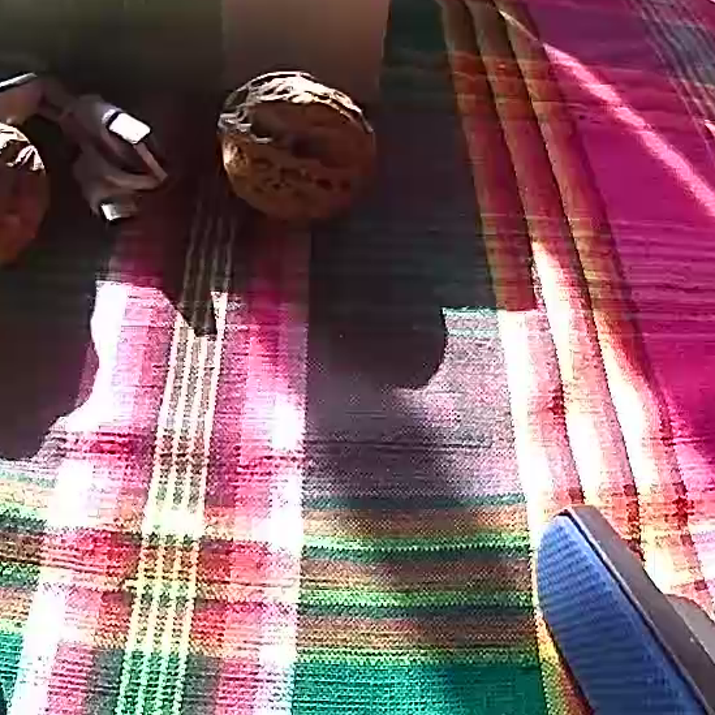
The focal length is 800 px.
Operator: What's the grasp width for the walnut at (x=293, y=140)?
(a) 5.7 cm (b) 1.8 cm (c) 3.2 cm
Robot: (c)
